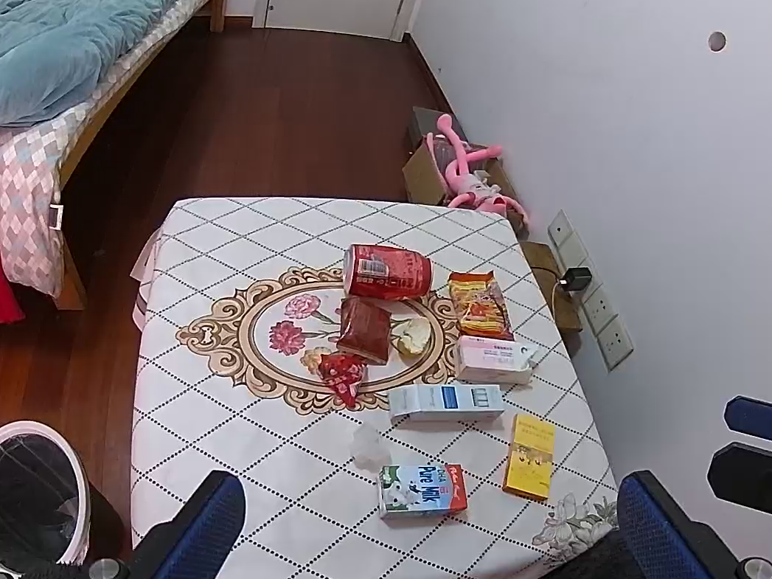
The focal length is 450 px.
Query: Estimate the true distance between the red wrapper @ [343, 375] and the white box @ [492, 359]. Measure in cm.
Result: Close to 18 cm.
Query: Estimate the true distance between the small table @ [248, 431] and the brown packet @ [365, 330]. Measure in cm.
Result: Close to 18 cm.
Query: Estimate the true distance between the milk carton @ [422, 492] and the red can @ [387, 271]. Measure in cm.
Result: Close to 27 cm.
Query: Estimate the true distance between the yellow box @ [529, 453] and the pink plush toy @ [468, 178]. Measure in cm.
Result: Close to 96 cm.
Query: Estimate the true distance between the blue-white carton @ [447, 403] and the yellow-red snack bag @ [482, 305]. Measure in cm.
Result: Close to 18 cm.
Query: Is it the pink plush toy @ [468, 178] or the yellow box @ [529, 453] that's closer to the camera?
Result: Going with the yellow box.
